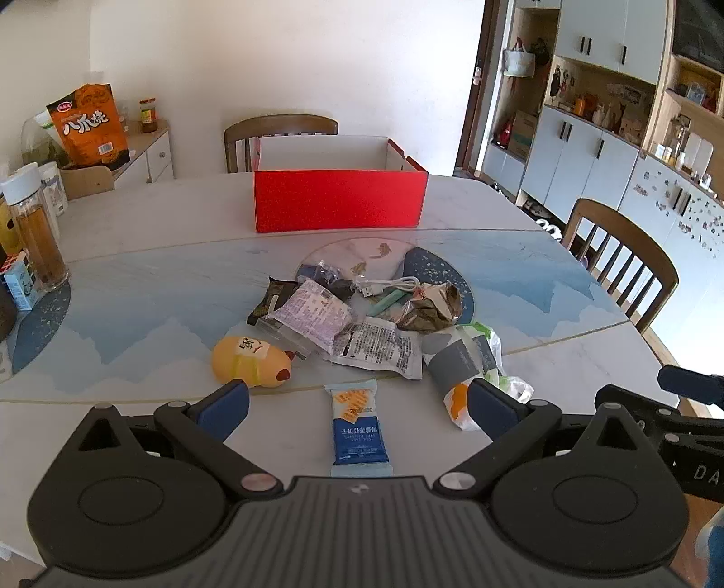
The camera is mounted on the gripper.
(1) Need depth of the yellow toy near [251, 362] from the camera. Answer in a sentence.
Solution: From where the picture was taken, the yellow toy near [251, 362] is about 11.9 inches away.
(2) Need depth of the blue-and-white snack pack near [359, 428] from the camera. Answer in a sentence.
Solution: From where the picture was taken, the blue-and-white snack pack near [359, 428] is about 11.7 inches away.
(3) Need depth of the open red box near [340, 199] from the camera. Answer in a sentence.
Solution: From where the picture was taken, the open red box near [340, 199] is about 21.1 inches away.
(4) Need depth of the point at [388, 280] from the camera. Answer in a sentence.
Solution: From where the picture was taken, the point at [388, 280] is about 17.9 inches away.
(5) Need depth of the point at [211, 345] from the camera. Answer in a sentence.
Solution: From where the picture was taken, the point at [211, 345] is about 13.7 inches away.
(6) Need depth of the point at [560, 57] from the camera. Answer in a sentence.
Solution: From where the picture was taken, the point at [560, 57] is about 67.9 inches away.
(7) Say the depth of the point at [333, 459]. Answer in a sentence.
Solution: The point at [333, 459] lies at roughly 11.0 inches from the camera.
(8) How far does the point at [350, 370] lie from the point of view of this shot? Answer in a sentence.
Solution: The point at [350, 370] has a depth from the camera of 13.7 inches.
